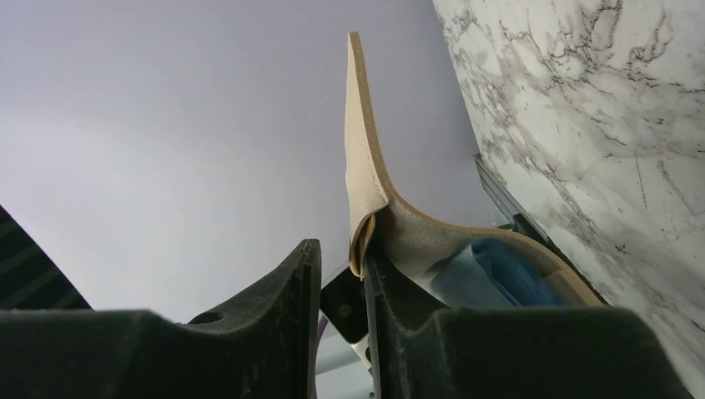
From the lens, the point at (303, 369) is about 100 millimeters away.
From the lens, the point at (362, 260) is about 124 millimeters away.
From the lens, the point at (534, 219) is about 406 millimeters away.
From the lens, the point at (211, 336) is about 42 millimeters away.
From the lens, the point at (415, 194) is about 672 millimeters away.
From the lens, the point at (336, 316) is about 227 millimeters away.
